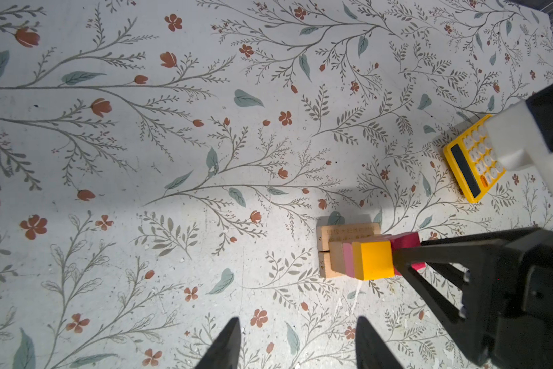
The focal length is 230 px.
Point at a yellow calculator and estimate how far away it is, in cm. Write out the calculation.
Position in the image: (470, 163)
Endpoints: (466, 130), (493, 186)
Apparent size = sqrt((493 - 466)^2 + (186 - 130)^2) = 62 px
Real size ≈ 8.6 cm
Depth = focal length * real size / apparent size = 230 * 8.6 / 62 = 31.9 cm
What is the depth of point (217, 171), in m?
0.228
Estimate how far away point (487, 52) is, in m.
0.393
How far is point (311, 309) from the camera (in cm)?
24.2
